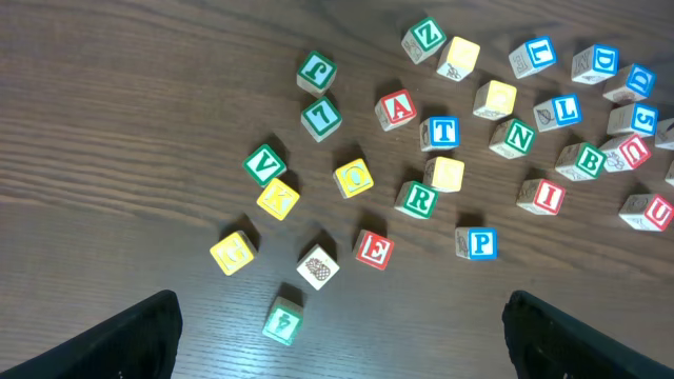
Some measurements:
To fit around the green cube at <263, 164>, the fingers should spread 30 mm.
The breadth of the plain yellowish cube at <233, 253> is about 34 mm.
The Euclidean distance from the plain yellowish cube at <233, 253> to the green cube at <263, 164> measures 86 mm.
